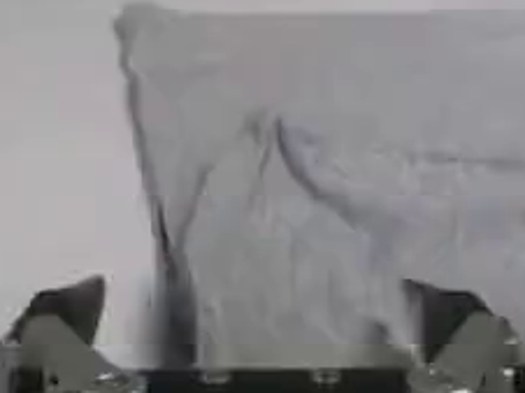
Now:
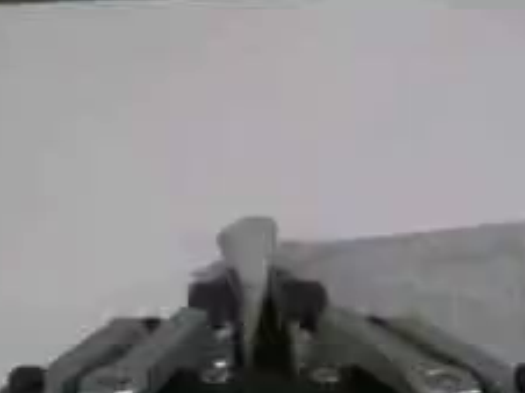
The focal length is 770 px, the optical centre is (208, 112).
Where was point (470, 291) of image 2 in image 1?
[396, 130]
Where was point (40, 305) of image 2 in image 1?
[117, 122]
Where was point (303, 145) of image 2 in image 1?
[295, 56]
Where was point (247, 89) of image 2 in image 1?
[258, 25]
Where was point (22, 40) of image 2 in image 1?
out of view
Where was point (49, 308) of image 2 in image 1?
[123, 124]
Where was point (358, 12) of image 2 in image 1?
out of view
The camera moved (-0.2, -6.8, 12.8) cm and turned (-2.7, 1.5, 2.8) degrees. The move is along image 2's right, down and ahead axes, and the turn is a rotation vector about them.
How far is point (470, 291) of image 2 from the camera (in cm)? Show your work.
Match in image 1: (396, 130)
Lens distortion: small
Corrected for the turn = (396, 130) rotated by (2.7, -1.5, -2.8) degrees = (375, 85)
Shift in y = 85 - 291 = -206 px
Pixels from centre = 85 - 112 = -27 px
Depth = (focal length · move down - pixels from centre · move ahead) / shift = (770 · (-6.8) - (-27) · 12.8) / (-206) = (-5236 - (-345.6)) / (-206) = -4890.4 / (-206) = 23.7 cm
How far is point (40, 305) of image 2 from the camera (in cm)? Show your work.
Match in image 1: (117, 122)
Lens distortion: small
Corrected for the turn = (117, 122) rotated by (2.7, -1.5, -2.8) degrees = (96, 91)
Shift in y = 91 - 305 = -214 px
Pixels from centre = 91 - 112 = -21 px
Depth = (focal length · move down - pixels from centre · move ahead) / shift = (770 · (-6.8) - (-21) · 12.8) / (-214) = (-5236 - (-268.8)) / (-214) = -4967.2 / (-214) = 23.2 cm
